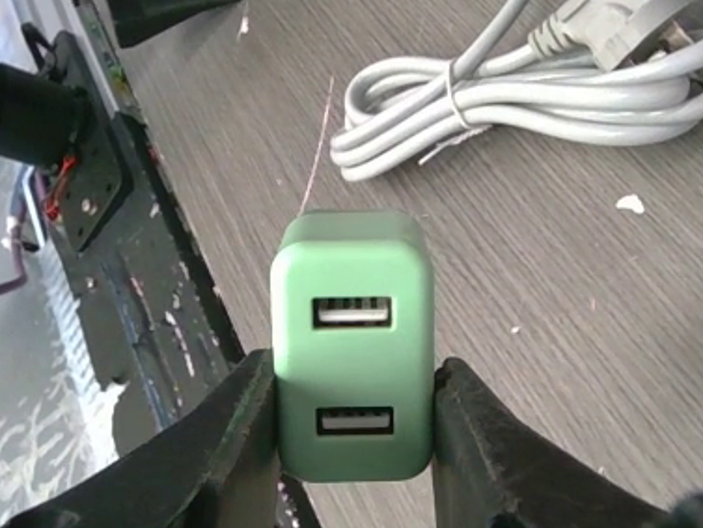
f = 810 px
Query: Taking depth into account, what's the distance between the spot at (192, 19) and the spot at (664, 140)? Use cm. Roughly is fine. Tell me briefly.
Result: The spot at (192, 19) and the spot at (664, 140) are 35 centimeters apart.
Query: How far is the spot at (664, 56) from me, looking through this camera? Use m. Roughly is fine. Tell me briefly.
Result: The spot at (664, 56) has a depth from the camera of 0.24 meters.
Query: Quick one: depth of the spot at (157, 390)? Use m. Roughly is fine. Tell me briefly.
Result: From where the picture was taken, the spot at (157, 390) is about 0.46 meters away.
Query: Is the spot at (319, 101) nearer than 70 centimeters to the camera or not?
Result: yes
